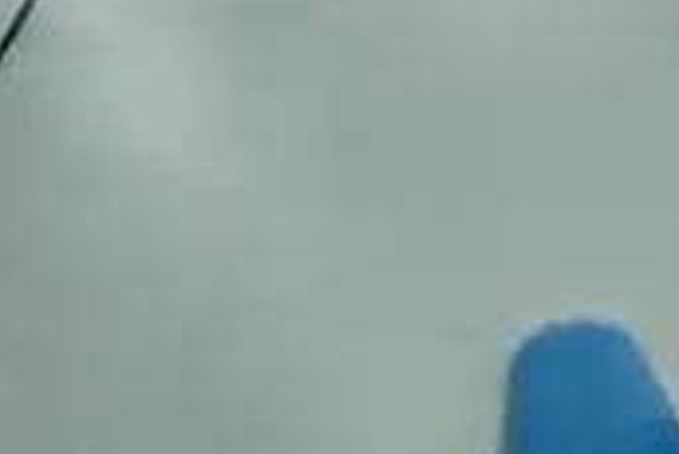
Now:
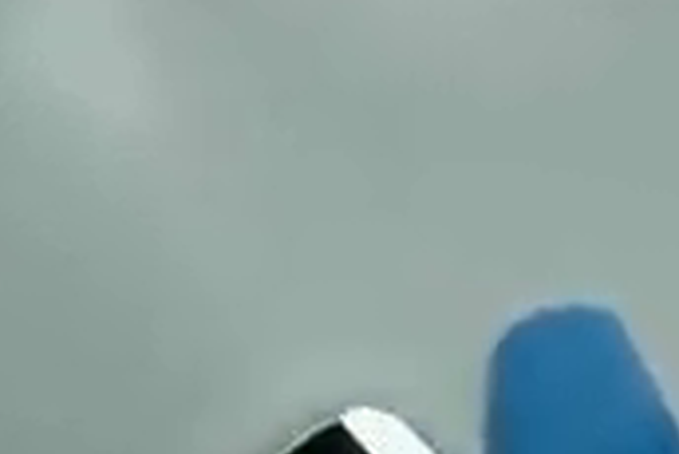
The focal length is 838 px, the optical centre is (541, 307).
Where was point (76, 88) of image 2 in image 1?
[149, 158]
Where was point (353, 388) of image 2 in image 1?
out of view
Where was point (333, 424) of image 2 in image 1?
out of view
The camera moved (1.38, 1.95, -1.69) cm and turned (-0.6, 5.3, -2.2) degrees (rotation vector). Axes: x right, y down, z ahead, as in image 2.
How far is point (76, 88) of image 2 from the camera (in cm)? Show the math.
Match in image 1: (149, 158)
Lens distortion: too large to triangulate
Estimated depth ≈ 25.0 cm
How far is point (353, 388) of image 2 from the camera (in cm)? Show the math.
Match in image 1: out of view, so can't triangulate
Estimated depth ≈ 17.1 cm
